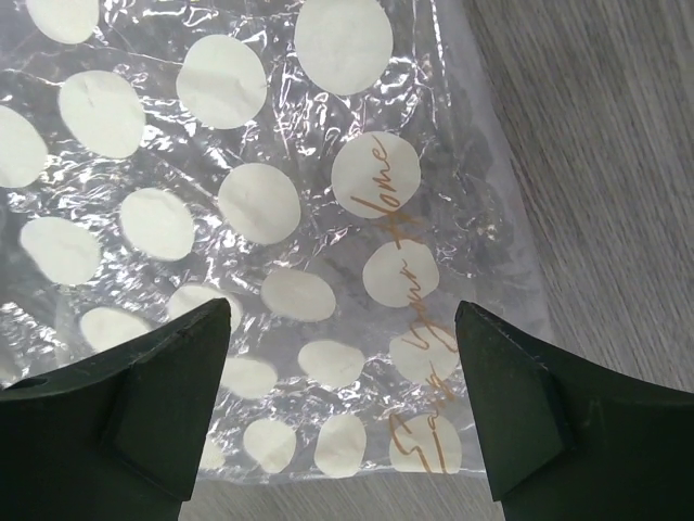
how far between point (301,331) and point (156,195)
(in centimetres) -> 8.8 cm
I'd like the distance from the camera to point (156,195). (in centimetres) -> 18.1 cm
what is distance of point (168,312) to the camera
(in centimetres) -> 20.5 cm
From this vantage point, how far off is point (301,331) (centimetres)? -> 20.0 cm
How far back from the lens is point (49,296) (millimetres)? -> 216 mm
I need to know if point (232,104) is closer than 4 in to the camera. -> nope
